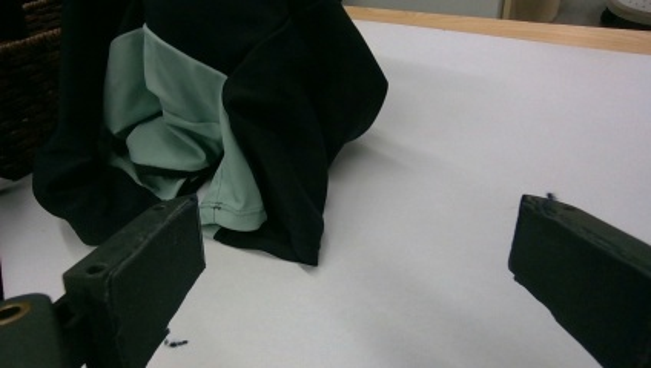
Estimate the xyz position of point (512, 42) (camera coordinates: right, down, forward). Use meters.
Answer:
(0.199, -0.150, 0.352)

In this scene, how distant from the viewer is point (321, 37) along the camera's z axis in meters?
0.203

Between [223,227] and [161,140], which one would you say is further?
[161,140]

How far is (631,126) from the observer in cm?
23.1

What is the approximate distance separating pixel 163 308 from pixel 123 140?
0.805 ft

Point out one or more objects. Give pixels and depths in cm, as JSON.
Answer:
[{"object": "garment", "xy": [254, 114], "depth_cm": 19.8}]

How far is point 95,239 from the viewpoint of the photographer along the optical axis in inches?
9.89

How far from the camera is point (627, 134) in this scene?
22.7 centimetres

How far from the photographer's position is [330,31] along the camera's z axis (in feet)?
0.669

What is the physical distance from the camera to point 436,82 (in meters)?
0.326

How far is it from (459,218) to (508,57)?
0.217 metres

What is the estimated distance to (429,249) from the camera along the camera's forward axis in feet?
0.640

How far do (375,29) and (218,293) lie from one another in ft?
1.310

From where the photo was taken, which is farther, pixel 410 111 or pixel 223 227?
pixel 410 111

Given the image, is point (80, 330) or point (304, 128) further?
point (304, 128)

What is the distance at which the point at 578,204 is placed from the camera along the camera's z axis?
195 millimetres

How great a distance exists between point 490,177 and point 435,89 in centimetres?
12.5

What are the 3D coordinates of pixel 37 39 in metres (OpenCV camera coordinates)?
(-0.283, -0.143, 0.327)
